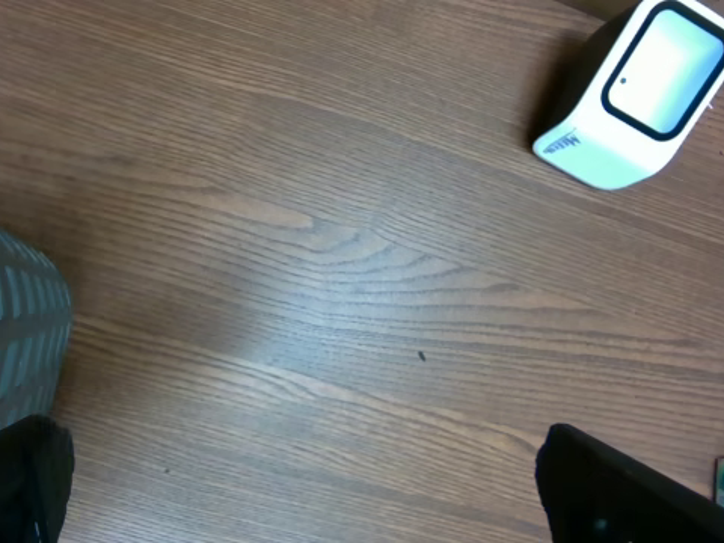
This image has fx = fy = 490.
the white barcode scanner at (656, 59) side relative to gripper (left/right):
right
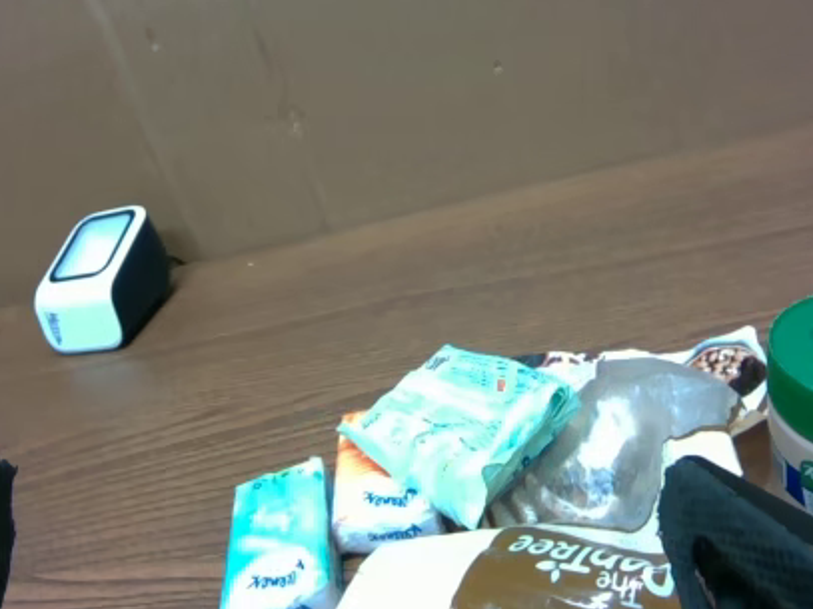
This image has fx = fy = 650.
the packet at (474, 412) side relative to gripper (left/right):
right
